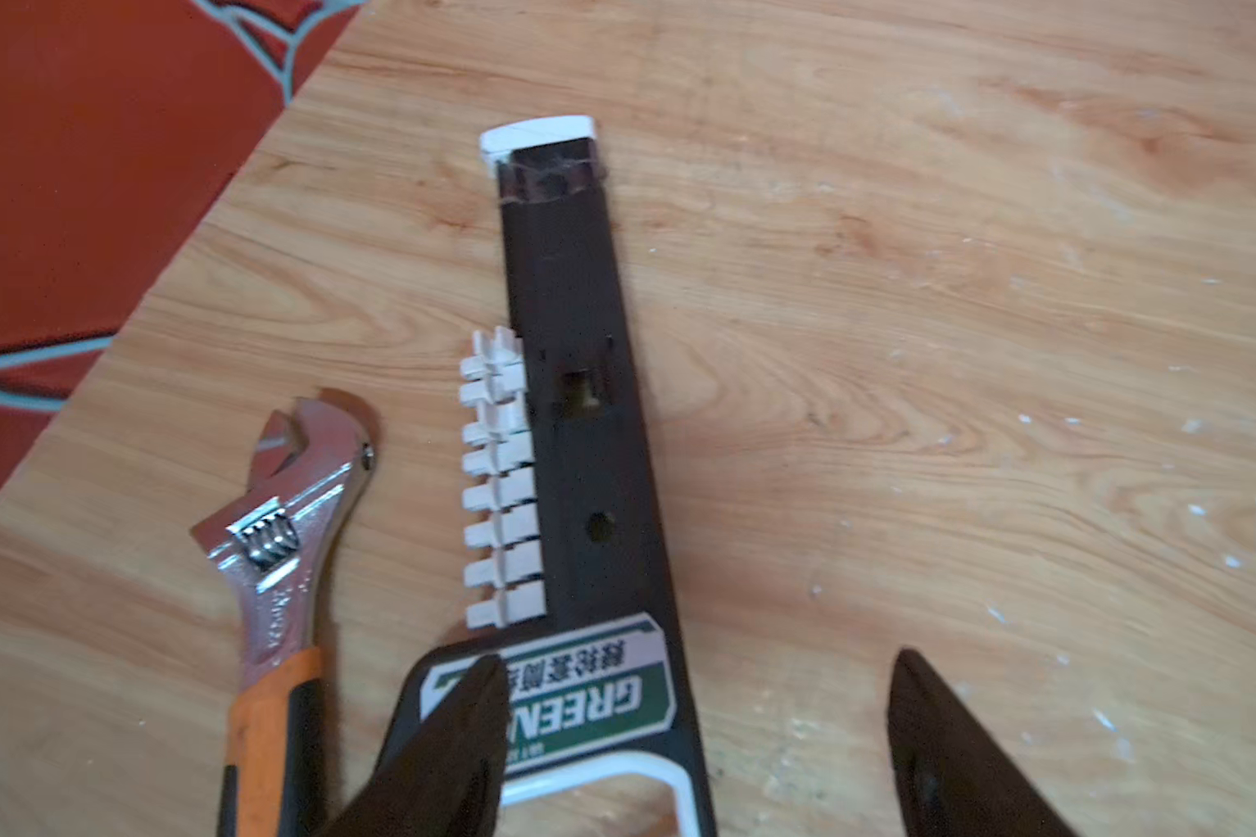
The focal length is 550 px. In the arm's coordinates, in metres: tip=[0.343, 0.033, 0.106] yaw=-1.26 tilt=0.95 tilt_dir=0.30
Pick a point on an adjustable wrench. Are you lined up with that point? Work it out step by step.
Adjustable wrench: at (277, 522)
Going straight down, the gripper lands at: (695, 678)
Offset right in the picture ≈ -0.137 m
Offset up in the picture ≈ 0.042 m
Picture right, in the arm's axes = (cos(yaw), sin(yaw)) = (cos(-1.26), sin(-1.26)) = (0.306, -0.952)
Picture up, in the arm's axes = (-sin(yaw), cos(yaw)) = (0.952, 0.306)
Move = offset right × picture right + offset up × picture up = -0.137 × (0.306, -0.952) + 0.042 × (0.952, 0.306) = (-0.002, 0.143) m
New position = tip + move = (0.343, 0.033) + (-0.002, 0.143) = (0.341, 0.176) m
Length of the move = √((-0.002)² + 0.143²) = 0.143 m
Lined up (within 0.02 m)? 0.143 ≥ 0.02, so no
